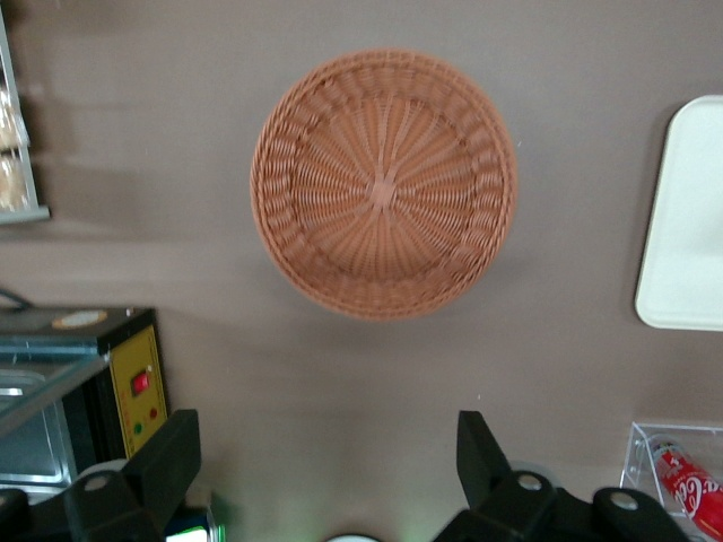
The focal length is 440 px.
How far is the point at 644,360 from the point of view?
1.829 feet

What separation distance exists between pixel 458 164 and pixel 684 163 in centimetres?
25.4

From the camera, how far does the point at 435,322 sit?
570 millimetres

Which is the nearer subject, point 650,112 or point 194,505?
point 650,112

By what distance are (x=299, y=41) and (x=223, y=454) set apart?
57.6 centimetres

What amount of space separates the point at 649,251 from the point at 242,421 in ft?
1.91

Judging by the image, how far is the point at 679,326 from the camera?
53.7 cm

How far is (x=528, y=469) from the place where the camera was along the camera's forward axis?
61.2 cm

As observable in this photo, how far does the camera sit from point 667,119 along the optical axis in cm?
48.5

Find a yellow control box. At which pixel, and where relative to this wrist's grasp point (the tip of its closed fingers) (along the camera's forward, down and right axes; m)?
[141,383], offset (0.410, 0.088, -0.281)

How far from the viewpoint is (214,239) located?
0.57m

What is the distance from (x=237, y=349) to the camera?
0.61m

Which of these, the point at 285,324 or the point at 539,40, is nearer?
the point at 539,40

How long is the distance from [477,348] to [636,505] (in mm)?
492

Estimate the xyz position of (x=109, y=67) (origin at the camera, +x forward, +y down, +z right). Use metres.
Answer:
(0.527, -0.254, -0.309)

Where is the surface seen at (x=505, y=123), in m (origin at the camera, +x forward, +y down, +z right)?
(0.502, -0.176, 0.162)

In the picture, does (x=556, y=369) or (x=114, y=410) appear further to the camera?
(x=556, y=369)

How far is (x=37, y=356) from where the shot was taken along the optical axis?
1.650 feet
